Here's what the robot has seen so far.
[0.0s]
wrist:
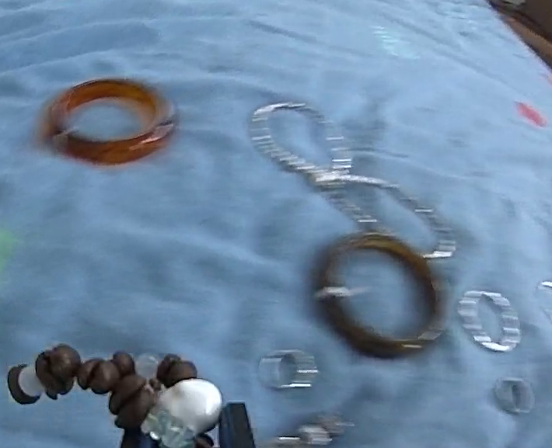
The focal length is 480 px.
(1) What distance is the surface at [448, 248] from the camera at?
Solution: 0.291 m
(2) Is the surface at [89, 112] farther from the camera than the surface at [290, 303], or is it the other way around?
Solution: the surface at [89, 112]
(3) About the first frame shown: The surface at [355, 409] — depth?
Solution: 0.208 m
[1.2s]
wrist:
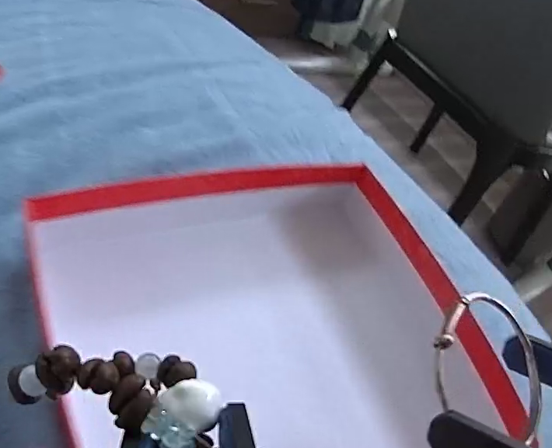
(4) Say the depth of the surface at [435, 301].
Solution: 0.259 m
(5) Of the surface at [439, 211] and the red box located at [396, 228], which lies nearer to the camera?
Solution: the red box located at [396, 228]
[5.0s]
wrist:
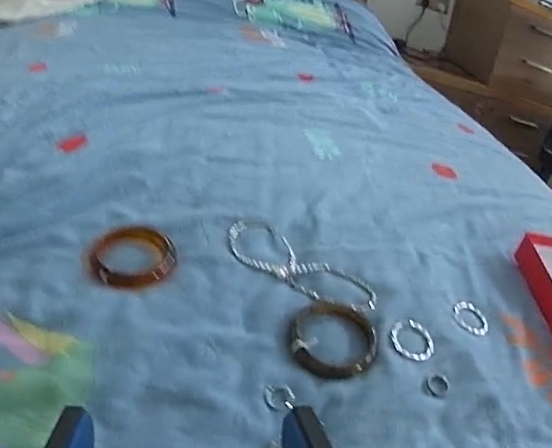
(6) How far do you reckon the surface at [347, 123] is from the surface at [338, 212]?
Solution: 0.312 m
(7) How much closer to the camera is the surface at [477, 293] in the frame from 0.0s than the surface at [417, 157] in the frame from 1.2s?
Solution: 1.216 m
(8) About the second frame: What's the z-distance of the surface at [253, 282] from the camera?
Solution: 0.258 m
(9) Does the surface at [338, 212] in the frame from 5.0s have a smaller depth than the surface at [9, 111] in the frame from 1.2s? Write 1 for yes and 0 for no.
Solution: 0
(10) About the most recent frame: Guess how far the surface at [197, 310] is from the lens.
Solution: 0.383 m
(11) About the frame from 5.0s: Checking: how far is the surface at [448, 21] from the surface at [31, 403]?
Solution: 2.279 m
